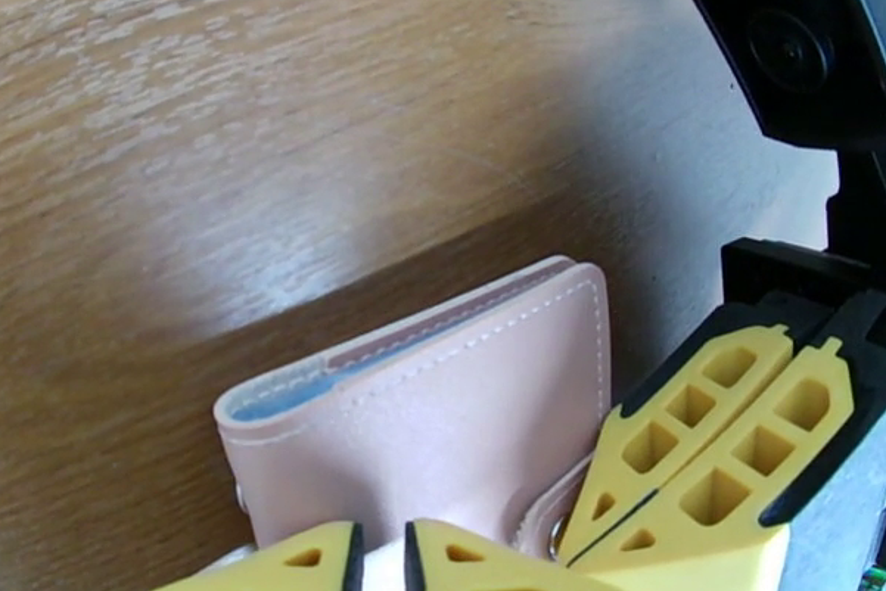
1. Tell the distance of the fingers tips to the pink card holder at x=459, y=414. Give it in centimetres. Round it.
2
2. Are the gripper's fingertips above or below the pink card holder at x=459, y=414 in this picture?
below
